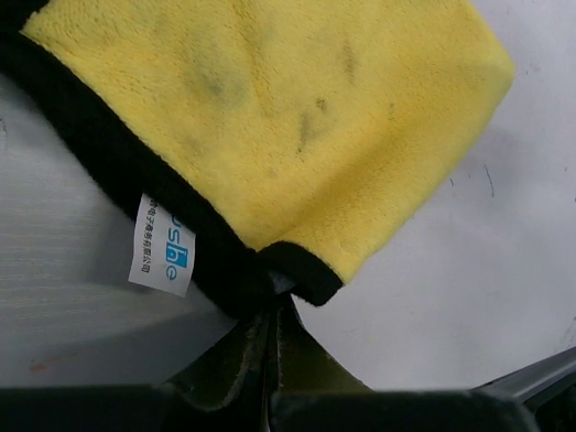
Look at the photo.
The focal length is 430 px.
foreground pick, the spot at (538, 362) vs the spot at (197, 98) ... the spot at (197, 98)
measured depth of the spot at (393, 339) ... 20.6 centimeters
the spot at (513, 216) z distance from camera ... 28.2 centimeters
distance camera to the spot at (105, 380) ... 11.7 centimeters
